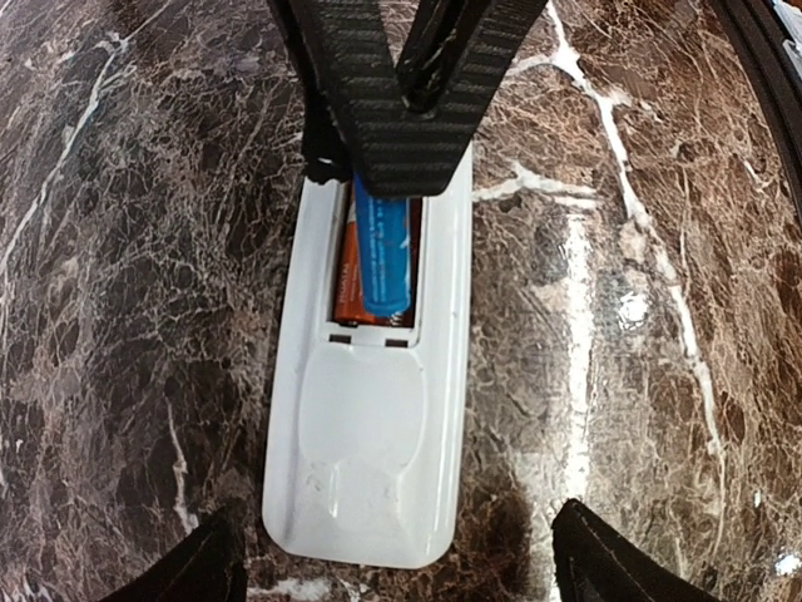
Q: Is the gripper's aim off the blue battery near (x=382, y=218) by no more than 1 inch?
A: No.
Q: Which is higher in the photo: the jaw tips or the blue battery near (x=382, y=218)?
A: The blue battery near (x=382, y=218).
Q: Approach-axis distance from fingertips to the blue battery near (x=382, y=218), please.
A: Approx. 17 millimeters.
